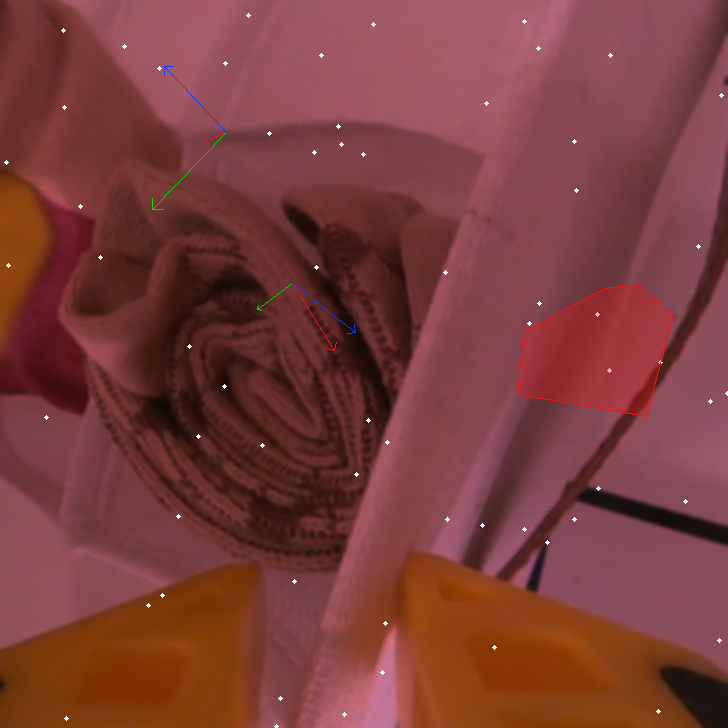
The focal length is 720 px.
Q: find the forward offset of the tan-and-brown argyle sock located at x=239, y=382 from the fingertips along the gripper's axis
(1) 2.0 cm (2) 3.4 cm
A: 2
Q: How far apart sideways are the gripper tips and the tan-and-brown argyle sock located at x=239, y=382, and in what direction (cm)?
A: 1.4 cm left
